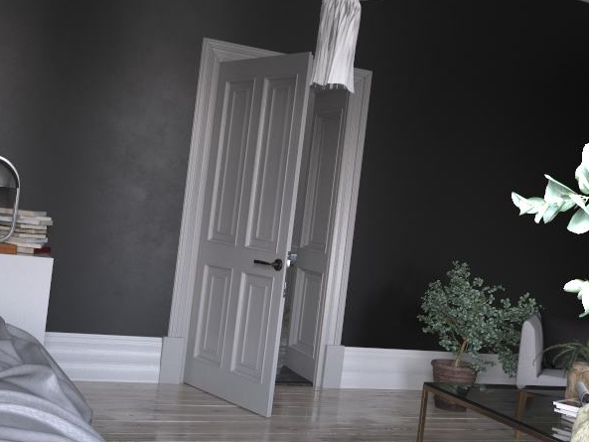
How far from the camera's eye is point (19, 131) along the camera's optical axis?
19.8 ft

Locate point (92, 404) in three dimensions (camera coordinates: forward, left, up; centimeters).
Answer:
(557, 125, -115)

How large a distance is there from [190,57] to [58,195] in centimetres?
136

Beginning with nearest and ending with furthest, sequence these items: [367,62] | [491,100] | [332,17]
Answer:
[332,17] → [367,62] → [491,100]

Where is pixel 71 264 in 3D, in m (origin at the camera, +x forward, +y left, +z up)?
(6.21, 1.55, -0.30)

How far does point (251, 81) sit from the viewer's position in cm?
621

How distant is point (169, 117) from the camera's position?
641 cm

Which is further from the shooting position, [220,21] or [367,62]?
[367,62]

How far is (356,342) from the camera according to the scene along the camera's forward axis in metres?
7.06

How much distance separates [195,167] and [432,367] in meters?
2.61

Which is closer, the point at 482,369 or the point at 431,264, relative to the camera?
the point at 482,369

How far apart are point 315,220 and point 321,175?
0.38 meters

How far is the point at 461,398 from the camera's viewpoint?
13.3ft

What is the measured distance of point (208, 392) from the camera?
6.29 metres

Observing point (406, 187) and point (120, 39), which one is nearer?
point (120, 39)

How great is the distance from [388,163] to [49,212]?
2.65m

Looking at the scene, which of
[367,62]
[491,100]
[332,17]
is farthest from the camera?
[491,100]

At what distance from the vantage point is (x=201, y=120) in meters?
6.47

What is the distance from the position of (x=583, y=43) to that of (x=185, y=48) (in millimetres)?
3649

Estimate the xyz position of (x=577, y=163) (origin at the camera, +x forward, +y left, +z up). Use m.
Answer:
(7.80, -2.55, 0.52)

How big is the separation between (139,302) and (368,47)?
266 centimetres

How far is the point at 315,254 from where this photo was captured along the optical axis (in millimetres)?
7216

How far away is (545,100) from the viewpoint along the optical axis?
764 cm
